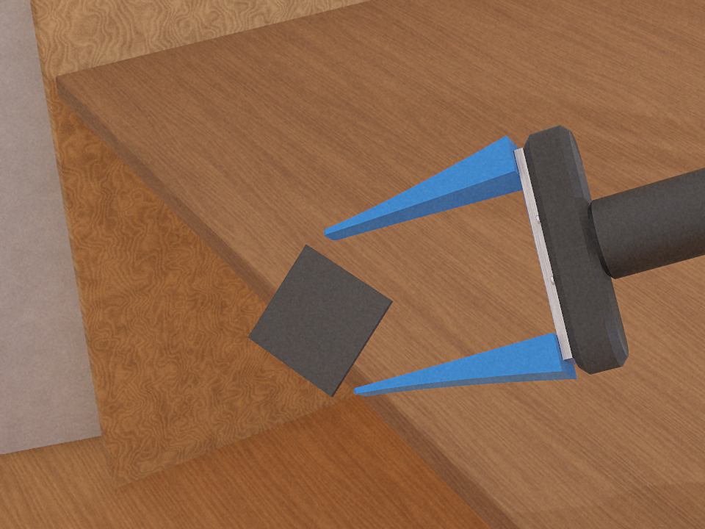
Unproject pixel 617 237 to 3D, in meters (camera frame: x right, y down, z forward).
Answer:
(0.136, -0.014, 0.676)

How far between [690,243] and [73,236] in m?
1.173

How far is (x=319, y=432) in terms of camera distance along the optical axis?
6.682ft

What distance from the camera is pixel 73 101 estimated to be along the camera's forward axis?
5.140 ft

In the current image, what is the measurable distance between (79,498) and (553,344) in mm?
1373

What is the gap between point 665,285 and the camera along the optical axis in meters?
1.167

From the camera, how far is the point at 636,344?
1.092m

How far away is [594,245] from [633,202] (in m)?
0.030

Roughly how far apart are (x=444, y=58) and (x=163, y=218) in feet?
1.451

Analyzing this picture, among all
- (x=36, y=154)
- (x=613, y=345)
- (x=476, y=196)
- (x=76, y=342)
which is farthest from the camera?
(x=76, y=342)

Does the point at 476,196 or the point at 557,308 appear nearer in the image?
the point at 557,308

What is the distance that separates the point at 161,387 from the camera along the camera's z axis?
1.900 meters

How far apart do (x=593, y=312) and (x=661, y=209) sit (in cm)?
6.2

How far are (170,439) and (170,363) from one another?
134mm

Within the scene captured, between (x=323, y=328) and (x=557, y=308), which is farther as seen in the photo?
(x=323, y=328)

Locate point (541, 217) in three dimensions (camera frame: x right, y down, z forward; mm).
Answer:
(100, -25, 700)

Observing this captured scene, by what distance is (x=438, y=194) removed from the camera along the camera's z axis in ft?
2.377

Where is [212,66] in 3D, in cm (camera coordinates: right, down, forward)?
(-17.1, -24.1, 161.4)

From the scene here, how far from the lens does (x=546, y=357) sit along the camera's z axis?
681mm

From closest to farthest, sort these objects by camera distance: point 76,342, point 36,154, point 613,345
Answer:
point 613,345
point 36,154
point 76,342

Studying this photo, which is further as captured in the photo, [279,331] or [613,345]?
[279,331]

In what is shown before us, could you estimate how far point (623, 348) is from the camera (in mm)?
680

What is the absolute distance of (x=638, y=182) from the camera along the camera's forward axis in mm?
1330
